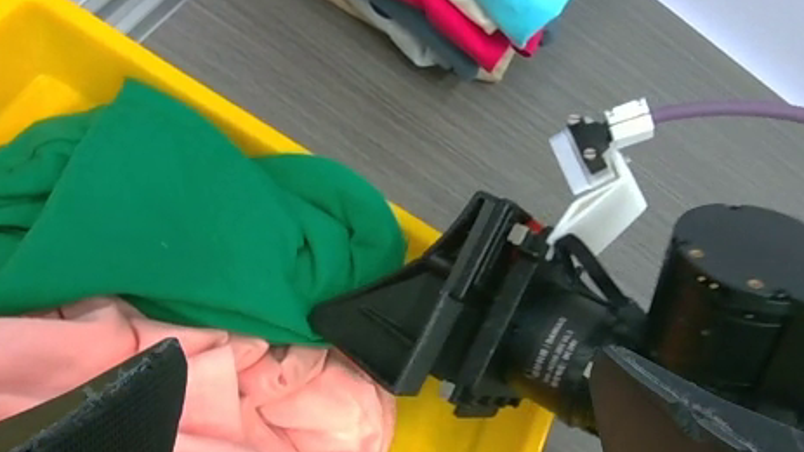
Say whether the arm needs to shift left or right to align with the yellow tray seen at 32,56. Left.
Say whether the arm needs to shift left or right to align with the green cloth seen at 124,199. Left.
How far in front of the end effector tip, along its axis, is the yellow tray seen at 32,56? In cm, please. 25.6 centimetres.
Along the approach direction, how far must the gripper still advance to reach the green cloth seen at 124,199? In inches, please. 6.4 inches.
